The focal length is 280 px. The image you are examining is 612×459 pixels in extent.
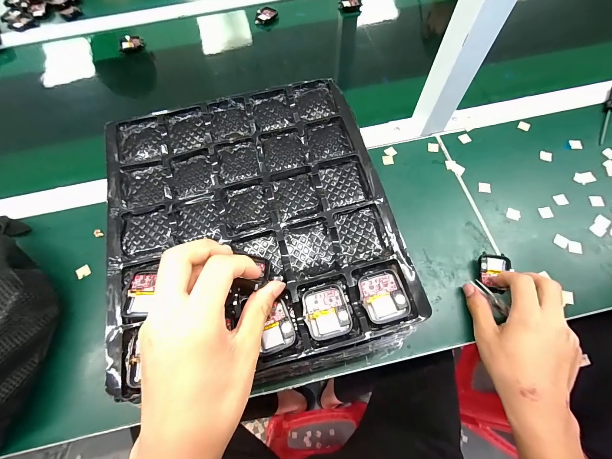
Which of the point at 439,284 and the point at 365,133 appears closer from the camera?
the point at 439,284

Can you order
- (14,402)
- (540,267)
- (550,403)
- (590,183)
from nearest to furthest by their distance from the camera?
1. (550,403)
2. (14,402)
3. (540,267)
4. (590,183)

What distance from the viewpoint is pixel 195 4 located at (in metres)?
0.634

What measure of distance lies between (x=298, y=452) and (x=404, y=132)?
710 millimetres

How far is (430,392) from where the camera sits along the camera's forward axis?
0.471 metres

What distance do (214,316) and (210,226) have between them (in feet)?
0.408

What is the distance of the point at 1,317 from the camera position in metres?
0.296

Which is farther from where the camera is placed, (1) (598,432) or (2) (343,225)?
(1) (598,432)

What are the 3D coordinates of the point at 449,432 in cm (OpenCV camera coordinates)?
(23.5, 33.3, 45.8)

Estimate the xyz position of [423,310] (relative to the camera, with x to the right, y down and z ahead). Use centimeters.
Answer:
(9.9, 6.8, 23.5)

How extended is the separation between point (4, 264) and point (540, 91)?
81.6 cm

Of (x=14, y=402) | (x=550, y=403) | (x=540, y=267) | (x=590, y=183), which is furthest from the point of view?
(x=590, y=183)

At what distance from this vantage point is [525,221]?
38.6 cm

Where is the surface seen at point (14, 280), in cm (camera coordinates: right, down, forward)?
(-32.6, 5.7, 31.3)

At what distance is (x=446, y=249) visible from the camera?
0.372 meters

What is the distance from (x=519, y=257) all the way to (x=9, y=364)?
60.8 centimetres

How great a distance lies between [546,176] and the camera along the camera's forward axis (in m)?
0.417

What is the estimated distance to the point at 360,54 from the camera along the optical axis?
0.750 meters

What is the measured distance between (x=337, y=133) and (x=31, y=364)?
428mm

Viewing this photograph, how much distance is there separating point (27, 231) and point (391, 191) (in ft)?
1.749

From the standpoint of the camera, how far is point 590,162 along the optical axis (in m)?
0.422

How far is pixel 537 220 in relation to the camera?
0.387 m

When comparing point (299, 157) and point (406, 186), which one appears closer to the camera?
point (299, 157)
